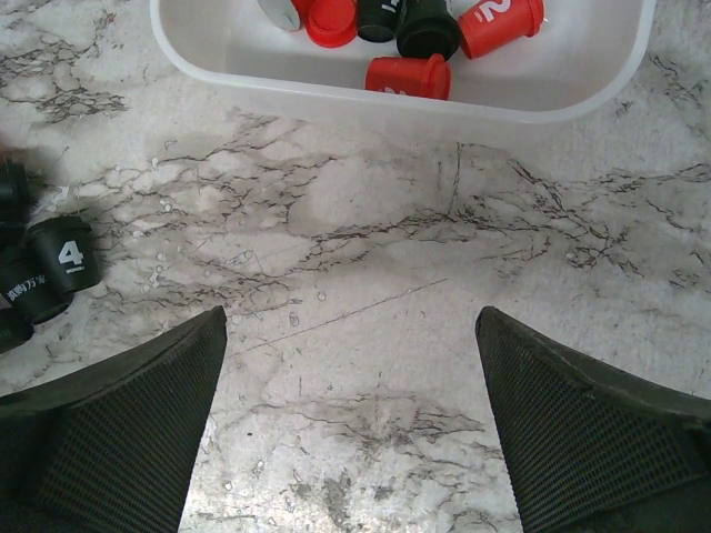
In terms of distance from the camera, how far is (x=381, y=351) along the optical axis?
256 mm

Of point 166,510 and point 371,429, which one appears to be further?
point 371,429

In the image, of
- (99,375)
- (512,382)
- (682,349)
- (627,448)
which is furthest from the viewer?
(682,349)

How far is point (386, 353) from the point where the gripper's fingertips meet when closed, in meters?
0.114

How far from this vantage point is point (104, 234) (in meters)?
0.286

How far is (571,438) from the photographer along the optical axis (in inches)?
3.31

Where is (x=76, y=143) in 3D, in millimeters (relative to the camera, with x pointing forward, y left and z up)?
(296, 193, 86)

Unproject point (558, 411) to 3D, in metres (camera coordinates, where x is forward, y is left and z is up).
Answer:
(0.090, -0.041, -0.029)

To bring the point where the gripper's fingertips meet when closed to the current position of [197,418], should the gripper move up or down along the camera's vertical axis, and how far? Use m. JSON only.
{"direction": "down", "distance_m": 0.024}

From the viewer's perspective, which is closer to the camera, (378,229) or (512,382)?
(512,382)

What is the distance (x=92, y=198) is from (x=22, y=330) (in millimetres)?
93

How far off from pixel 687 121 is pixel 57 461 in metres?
0.319

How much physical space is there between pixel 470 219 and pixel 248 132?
0.151m

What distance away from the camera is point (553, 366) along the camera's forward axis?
0.303 ft

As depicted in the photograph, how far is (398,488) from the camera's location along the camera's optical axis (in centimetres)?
24.7

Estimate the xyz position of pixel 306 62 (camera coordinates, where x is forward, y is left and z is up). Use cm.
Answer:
(28.0, 3.3, 13.3)

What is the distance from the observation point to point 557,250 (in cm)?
25.0

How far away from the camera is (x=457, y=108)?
0.652ft

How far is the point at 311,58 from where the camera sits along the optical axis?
0.280m

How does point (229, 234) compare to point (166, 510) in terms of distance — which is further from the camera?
point (229, 234)

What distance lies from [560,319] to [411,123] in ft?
0.451

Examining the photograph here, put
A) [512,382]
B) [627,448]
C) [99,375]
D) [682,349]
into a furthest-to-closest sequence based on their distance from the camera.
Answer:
[682,349], [512,382], [99,375], [627,448]

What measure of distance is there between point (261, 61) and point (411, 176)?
0.413 feet

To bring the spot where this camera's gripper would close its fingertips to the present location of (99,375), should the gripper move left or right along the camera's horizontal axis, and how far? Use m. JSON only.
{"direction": "left", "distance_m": 0.048}

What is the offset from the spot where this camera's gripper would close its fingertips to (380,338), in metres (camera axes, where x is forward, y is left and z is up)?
(0.108, -0.019, -0.023)

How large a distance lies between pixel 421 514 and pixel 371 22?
0.283 m

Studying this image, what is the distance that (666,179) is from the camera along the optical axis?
0.810 feet
